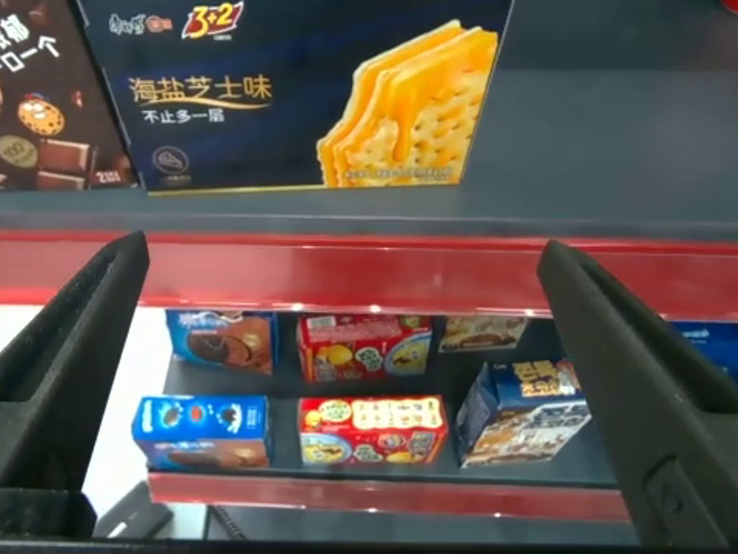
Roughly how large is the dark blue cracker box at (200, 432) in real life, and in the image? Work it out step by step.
True size ~ 13.3 cm
Edges: (132, 432), (266, 432)
Size in pixels = 266 - 132 = 134 px
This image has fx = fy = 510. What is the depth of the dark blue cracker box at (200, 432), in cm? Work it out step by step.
Distance from the camera = focal length * true size / size in pixels = 510 * 13.3 / 134 = 50.6 cm
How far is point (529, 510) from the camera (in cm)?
54.2
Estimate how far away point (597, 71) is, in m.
0.324
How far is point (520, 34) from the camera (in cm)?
35.8
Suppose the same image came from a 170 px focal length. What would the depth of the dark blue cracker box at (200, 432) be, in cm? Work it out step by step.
Distance from the camera = focal length * true size / size in pixels = 170 * 13.3 / 134 = 16.9 cm
